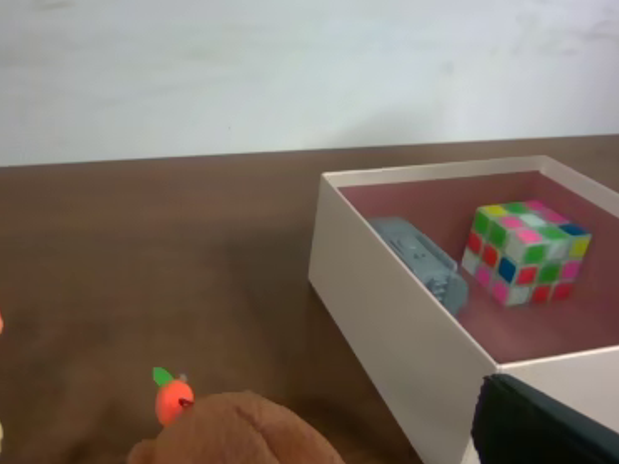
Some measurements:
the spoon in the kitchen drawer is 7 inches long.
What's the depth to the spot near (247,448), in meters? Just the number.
0.192
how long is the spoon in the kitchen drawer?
the spoon in the kitchen drawer is 7 inches long.
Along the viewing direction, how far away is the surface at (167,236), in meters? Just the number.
0.470
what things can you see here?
a white box, a puzzle cube, a grey object, a fuzzy brown thing, a small orange thing with a green leaf, a brown table and a pale wall
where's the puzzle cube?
it's inside the white box, next to a grey object.
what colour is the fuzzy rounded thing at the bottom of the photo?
it's brown.
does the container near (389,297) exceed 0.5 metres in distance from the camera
nope
